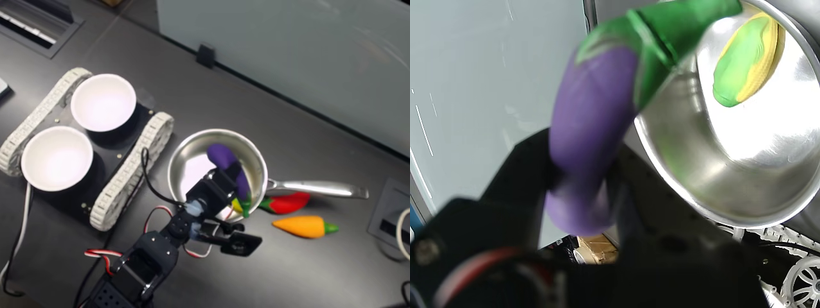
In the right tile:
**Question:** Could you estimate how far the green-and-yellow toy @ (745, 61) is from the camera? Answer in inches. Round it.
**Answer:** Maybe 9 in.

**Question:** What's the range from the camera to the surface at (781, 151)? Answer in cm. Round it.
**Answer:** Estimated at 25 cm.

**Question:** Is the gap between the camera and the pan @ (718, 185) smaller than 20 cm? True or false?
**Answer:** false

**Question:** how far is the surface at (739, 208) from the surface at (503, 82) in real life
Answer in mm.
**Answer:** Approximately 388 mm.

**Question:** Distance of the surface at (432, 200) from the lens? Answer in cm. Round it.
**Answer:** It's 42 cm away.

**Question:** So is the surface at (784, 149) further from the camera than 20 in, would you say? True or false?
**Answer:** false

